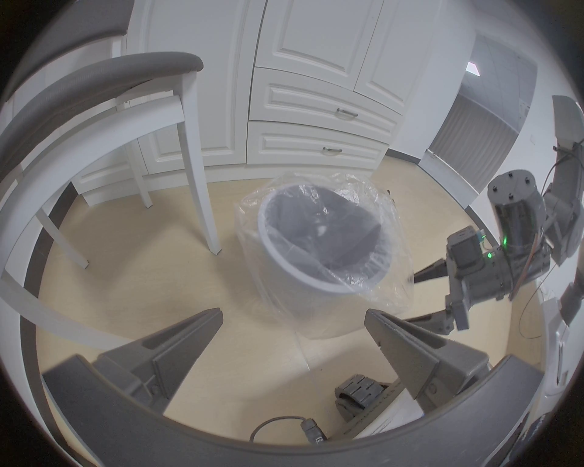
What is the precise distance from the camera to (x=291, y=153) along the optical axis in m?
0.65

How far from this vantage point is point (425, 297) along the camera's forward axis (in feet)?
1.52

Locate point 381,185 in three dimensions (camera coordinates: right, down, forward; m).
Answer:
(0.613, -0.334, 0.966)

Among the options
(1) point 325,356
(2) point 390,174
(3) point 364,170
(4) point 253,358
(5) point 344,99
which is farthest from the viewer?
(2) point 390,174

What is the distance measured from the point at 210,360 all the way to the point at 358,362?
35.2 cm

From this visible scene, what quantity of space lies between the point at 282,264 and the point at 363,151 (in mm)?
841

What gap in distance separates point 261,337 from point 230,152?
624 millimetres

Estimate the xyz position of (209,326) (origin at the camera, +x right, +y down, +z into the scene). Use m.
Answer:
(-0.047, 0.053, 0.076)

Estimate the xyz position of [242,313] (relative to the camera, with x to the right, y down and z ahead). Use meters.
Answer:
(-0.119, 0.190, 0.346)

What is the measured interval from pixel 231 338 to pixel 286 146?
688mm

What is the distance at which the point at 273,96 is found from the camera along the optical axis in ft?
1.41

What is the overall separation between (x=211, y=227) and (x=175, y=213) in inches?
10.72

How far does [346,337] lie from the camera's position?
1.147 ft

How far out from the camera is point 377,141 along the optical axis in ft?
2.33

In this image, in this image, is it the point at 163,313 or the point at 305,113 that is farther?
the point at 305,113

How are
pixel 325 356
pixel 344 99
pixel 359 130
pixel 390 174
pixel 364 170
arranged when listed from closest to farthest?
pixel 325 356
pixel 344 99
pixel 359 130
pixel 364 170
pixel 390 174

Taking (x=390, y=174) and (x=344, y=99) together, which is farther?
(x=390, y=174)

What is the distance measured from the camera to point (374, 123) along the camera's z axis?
615 millimetres

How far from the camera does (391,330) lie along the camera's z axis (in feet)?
0.20

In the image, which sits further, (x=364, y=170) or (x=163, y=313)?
(x=364, y=170)

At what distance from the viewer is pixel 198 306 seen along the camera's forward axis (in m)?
0.33

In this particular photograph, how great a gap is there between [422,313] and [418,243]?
373 mm

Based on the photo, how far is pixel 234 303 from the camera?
1.165 feet
